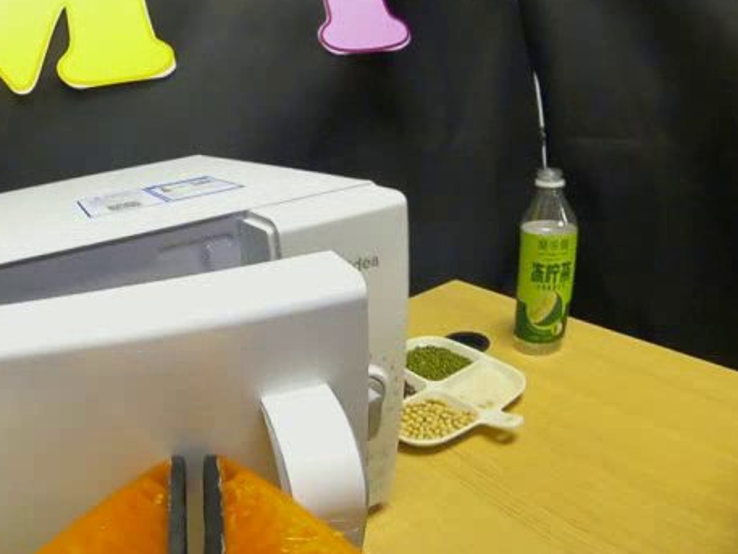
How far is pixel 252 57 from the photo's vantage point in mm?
560

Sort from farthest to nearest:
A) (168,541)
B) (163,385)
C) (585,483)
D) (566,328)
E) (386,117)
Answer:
(386,117), (566,328), (585,483), (163,385), (168,541)

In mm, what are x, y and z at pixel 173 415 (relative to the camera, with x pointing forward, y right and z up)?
(122, -48, -42)

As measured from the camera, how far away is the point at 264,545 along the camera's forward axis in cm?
9.5

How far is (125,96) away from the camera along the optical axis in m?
0.47

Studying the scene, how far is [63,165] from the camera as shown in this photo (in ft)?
1.46

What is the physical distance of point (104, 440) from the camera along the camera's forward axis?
0.11m

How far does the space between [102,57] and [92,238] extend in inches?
16.18

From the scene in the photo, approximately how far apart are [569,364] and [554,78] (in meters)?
0.58

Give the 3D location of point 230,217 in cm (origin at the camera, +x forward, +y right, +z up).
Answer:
(20.3, -5.6, 2.8)

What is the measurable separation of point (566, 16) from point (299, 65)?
19.80 inches

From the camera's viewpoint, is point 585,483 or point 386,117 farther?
point 386,117

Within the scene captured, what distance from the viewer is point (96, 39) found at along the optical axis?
43.8 cm

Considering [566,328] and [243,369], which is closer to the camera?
[243,369]

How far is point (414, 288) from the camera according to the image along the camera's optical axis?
80.0cm

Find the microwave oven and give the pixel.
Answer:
(23,301)

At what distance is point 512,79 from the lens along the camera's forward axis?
2.742ft

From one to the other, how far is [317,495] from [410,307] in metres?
0.52
